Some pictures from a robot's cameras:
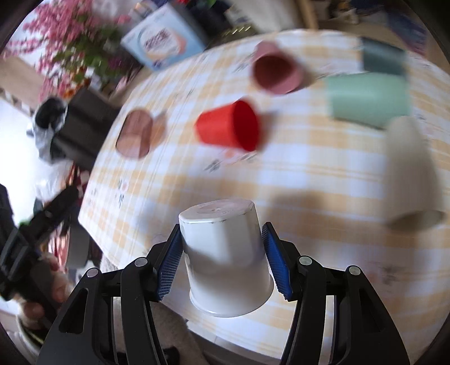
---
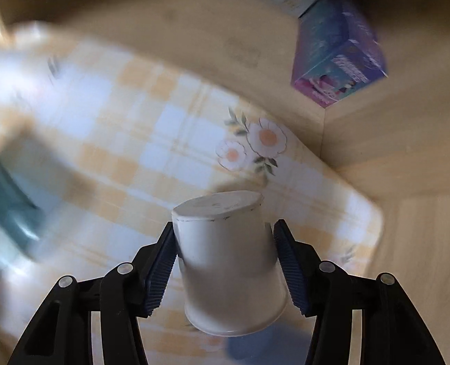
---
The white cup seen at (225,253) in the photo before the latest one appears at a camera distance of 88 millimetres.
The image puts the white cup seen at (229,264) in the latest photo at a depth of 90 millimetres.
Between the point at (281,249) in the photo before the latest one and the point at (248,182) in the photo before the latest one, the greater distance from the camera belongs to the point at (248,182) in the photo before the latest one.
